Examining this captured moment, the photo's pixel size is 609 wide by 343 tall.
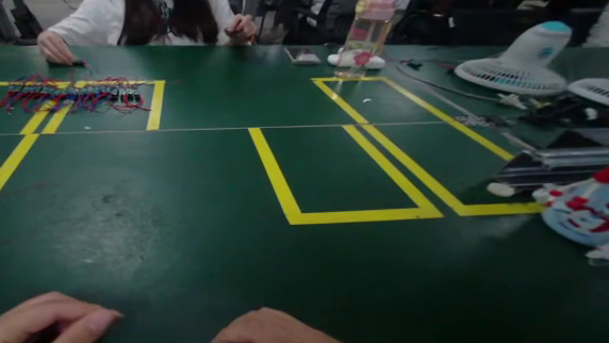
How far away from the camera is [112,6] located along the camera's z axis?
0.895 metres

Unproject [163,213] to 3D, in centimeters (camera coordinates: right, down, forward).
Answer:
(-16.7, 6.6, 36.0)

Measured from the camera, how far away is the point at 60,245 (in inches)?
11.36

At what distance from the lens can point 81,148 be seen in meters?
0.435

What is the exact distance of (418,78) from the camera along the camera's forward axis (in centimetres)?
92.6

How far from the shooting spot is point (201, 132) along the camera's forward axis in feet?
1.772

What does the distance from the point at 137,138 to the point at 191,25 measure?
28.98 inches

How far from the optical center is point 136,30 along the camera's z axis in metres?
0.921

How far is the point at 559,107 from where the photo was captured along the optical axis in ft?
2.567

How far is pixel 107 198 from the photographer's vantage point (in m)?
0.361

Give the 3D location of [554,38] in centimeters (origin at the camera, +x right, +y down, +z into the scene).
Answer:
(49.9, -38.0, 87.9)

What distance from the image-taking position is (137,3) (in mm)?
898

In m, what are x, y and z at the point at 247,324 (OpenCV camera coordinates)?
(-0.042, 0.141, 0.228)
